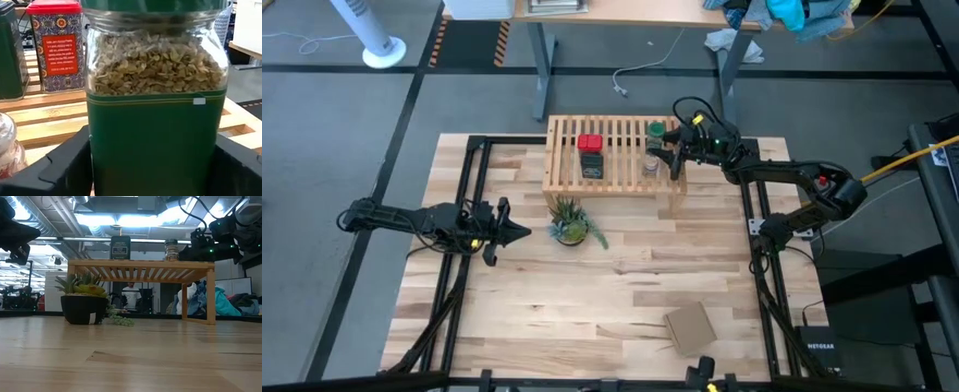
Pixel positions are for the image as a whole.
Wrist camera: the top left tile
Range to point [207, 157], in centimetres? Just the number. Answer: 7.8
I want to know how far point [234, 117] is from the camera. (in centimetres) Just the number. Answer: 19.3
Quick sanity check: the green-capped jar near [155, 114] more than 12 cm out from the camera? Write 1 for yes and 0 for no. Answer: 0
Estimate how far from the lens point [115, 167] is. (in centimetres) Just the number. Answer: 7.3
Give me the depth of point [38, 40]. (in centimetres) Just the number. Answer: 19.9
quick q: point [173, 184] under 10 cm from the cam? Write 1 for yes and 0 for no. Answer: 1
